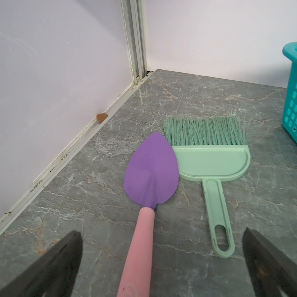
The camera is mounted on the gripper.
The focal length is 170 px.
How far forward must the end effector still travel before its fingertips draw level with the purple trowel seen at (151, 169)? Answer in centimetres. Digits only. 12.5
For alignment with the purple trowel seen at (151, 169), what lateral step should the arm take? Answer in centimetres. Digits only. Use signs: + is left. +1.0
